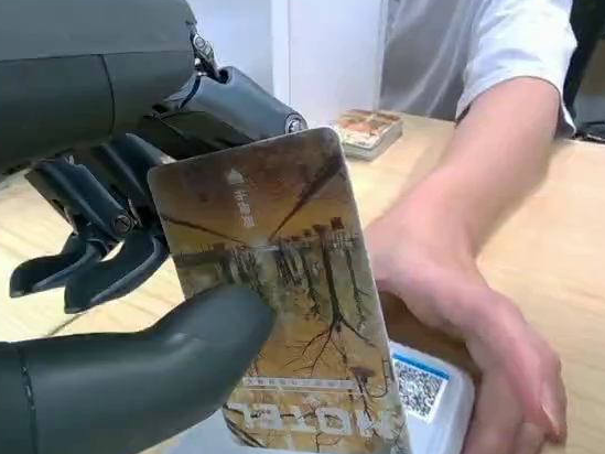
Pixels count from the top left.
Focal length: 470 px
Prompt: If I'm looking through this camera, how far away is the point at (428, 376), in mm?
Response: approximately 193 mm

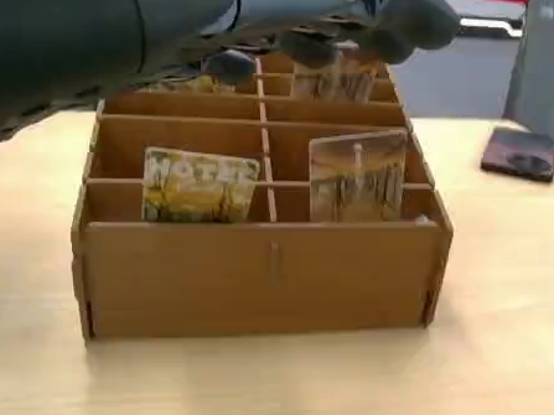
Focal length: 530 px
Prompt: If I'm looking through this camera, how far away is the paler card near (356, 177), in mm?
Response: approximately 303 mm

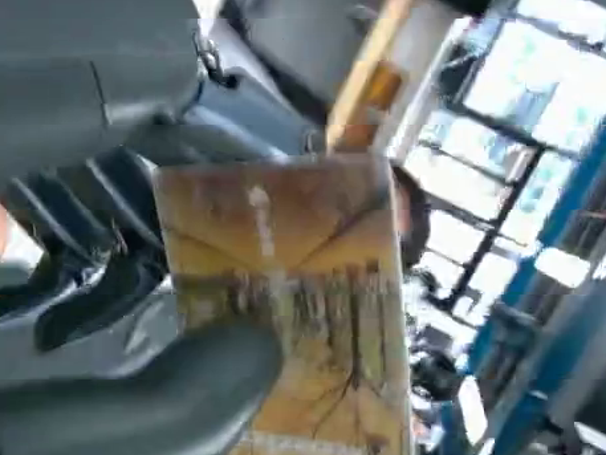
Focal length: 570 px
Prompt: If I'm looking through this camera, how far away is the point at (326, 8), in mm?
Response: approximately 2281 mm

